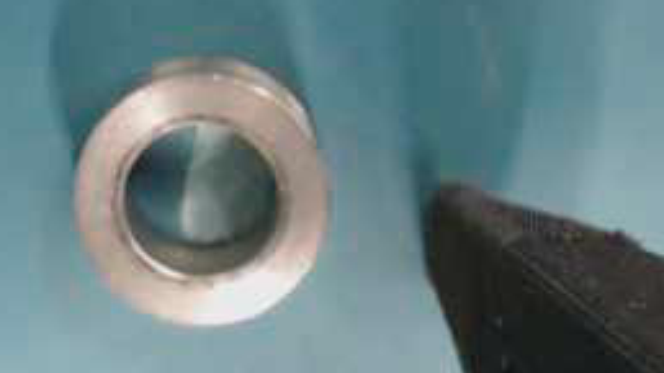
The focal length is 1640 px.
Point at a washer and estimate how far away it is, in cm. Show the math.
Pixel: (186, 284)
Edges: (202, 57), (202, 325)
Apparent size = 325 − 57 = 268 px
Actual size ≈ 2.1 cm
Distance = focal length × actual size / apparent size = 1640 × 2.1 / 268 = 12.9 cm
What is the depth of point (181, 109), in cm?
12.5
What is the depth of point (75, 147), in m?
0.133
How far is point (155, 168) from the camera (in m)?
0.133
